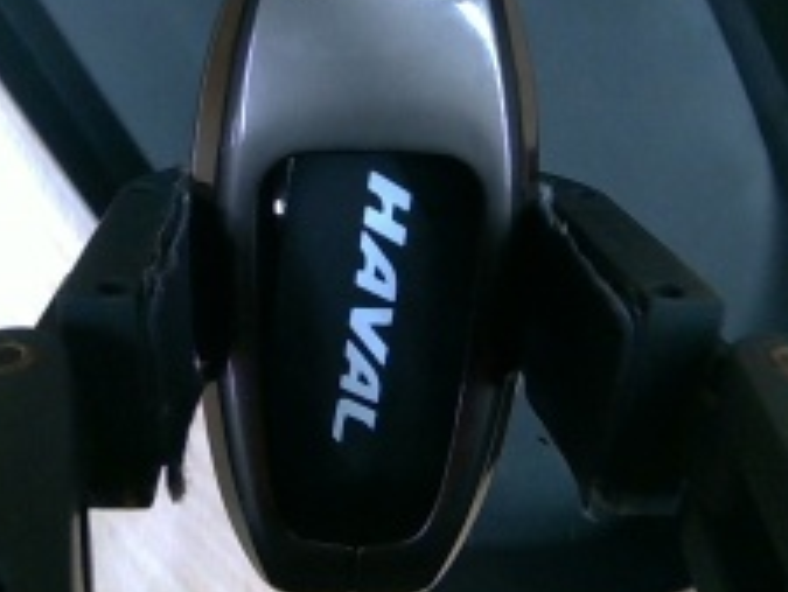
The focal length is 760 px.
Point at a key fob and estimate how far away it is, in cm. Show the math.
Position in the image: (362, 159)
Edge pixels: (201, 246), (509, 246)
Span in pixels = 509 - 201 = 308 px
Real span ~ 3.5 cm
Depth = focal length * real span / span in pixels = 760 * 3.5 / 308 = 8.6 cm
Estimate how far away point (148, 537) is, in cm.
20.2
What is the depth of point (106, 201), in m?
0.182
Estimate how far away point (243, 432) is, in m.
0.090
